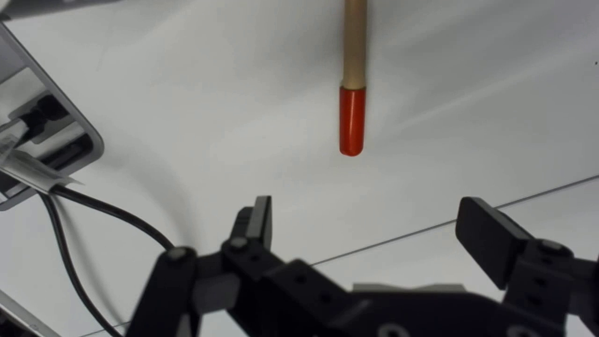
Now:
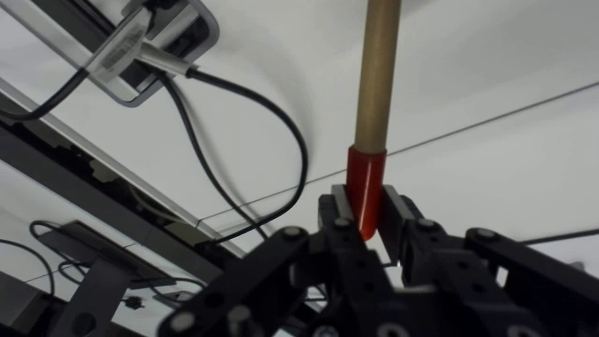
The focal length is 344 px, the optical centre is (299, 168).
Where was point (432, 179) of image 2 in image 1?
hidden
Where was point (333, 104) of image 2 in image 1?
[217, 225]
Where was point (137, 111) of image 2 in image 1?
[6, 216]
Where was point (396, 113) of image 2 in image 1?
[277, 237]
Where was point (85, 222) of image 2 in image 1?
out of view
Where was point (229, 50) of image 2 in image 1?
[113, 165]
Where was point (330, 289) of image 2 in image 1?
on the gripper
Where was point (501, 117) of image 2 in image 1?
[370, 248]
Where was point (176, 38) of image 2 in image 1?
[56, 149]
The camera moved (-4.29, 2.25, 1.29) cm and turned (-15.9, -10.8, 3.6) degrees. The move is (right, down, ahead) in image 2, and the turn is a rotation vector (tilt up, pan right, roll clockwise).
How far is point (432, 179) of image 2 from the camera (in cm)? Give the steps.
Same point in image 1: hidden, so can't triangulate
Depth by eye ≈ 34.2 cm
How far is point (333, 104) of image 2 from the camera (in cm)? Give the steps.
Same point in image 1: (217, 225)
Lens distortion: small
With the camera's turn undone = (217, 225) rotated by (15.9, 10.8, -3.6) degrees = (285, 131)
Disparity in x = 285 − 333 = -48 px
Pixels from centre = 285 − 299 = -14 px
Depth = (focal length × move right − pixels from centre × move ahead) ÷ disparity = (344 × (-4.29) − (-14) × 1.29) ÷ (-48) = (-1475.76 − (-18.06)) ÷ (-48) = -1457.7 ÷ (-48) = 30.4 cm
